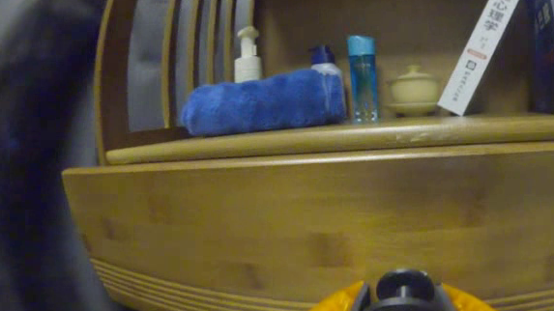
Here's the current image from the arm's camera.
farther from camera: the spot at pixel x=348, y=189 than the spot at pixel x=371, y=96?
No.
From the camera, how far is the spot at pixel x=276, y=97 (centimetres)?
32 centimeters.
Please tell me the depth of the spot at pixel x=329, y=212 as seen from the camera. I need it in centimetres.
18 centimeters.
From where this photo was taken, how far away is the spot at pixel x=491, y=246 (centimetres)?
15 centimeters.
